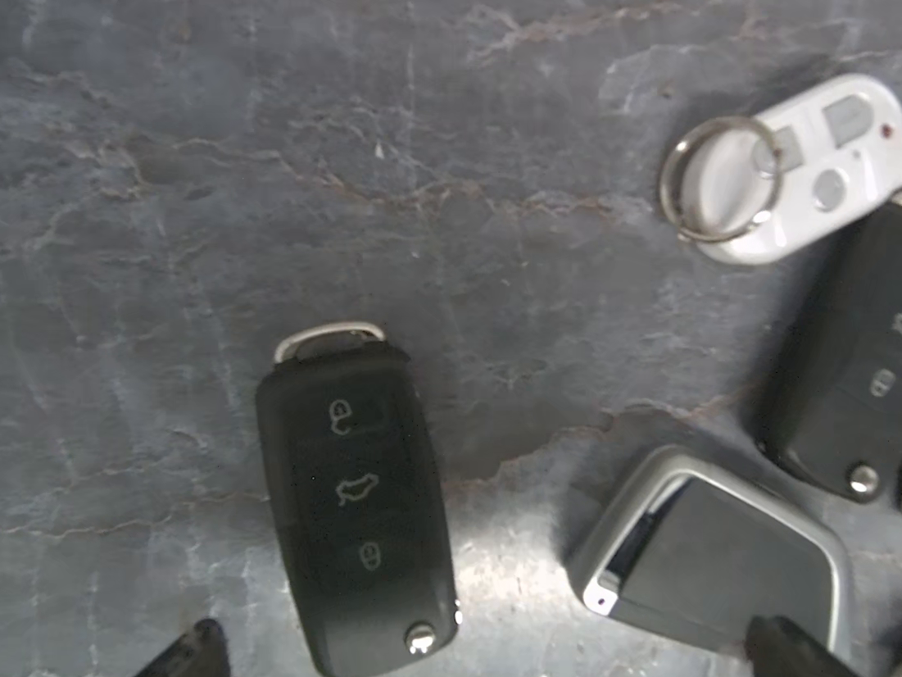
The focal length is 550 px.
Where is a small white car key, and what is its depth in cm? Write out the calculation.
Location: (768, 179)
Edge pixels: (763, 111), (825, 235)
Span in the image = √((825 − 763)² + (235 − 111)²) = 139 px
True span ≈ 3.1 cm
Depth = focal length × true span / span in the image = 550 × 3.1 / 139 = 12.3 cm
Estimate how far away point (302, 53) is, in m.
0.114
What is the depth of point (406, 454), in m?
0.111
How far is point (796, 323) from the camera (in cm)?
14.1
